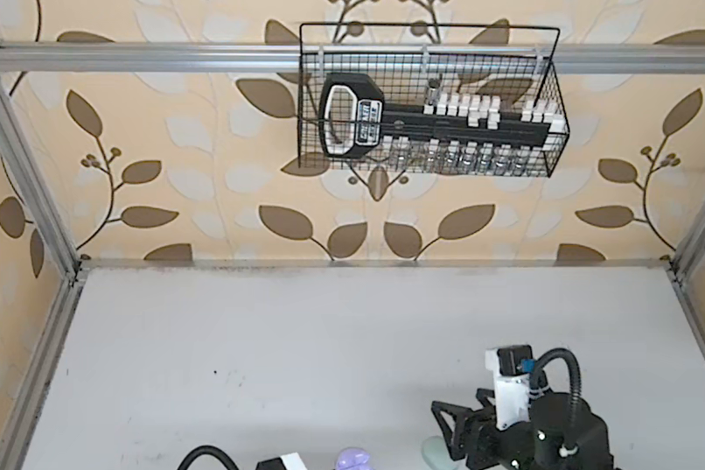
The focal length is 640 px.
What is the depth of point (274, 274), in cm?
121.7
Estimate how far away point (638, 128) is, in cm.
104.2
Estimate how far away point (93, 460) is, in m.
0.979
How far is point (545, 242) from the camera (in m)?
1.220
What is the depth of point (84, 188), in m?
1.132
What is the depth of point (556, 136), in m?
0.846
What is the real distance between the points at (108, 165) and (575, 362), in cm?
85.2
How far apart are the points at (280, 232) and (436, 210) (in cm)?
29.3
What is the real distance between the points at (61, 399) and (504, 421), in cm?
72.8
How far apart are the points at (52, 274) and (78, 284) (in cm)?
6.0
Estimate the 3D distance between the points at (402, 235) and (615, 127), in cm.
39.9
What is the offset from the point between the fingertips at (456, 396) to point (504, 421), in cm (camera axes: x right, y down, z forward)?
3.6, 1.7, -9.6
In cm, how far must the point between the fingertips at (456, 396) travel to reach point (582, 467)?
23.0
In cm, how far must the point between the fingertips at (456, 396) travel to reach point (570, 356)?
23.7
